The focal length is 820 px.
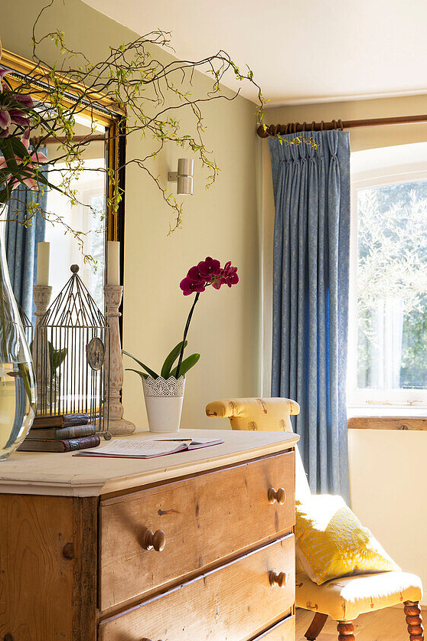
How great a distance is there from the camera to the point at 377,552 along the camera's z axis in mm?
3039

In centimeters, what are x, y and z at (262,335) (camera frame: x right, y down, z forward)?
(25, 8, 428)

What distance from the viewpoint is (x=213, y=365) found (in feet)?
12.2

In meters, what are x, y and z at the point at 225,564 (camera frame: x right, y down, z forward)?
(0.03, 0.62, 2.08)

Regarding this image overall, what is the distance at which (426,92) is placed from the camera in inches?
155

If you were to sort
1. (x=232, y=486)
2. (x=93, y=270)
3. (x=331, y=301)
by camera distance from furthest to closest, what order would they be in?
1. (x=331, y=301)
2. (x=93, y=270)
3. (x=232, y=486)

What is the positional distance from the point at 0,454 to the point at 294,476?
1.15 m

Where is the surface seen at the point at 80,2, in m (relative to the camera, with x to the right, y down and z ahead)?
(-0.45, -1.08, 2.85)

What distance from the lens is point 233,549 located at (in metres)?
2.12

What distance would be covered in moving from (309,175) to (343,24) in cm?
103

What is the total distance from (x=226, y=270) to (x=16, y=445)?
1068 millimetres

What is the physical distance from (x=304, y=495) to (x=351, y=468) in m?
0.98

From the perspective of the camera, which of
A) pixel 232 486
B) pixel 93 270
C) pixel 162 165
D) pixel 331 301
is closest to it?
pixel 232 486

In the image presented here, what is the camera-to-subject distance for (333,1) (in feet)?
9.59

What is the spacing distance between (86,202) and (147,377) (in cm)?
62

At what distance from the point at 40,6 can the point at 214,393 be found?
1811 mm

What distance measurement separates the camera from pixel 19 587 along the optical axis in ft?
5.02

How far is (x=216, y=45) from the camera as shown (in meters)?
3.35

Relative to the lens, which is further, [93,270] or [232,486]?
[93,270]

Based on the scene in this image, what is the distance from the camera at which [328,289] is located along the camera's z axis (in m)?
4.03

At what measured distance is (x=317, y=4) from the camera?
9.66 feet

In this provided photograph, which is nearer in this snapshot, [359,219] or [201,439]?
[201,439]

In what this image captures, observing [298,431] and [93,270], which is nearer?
[93,270]
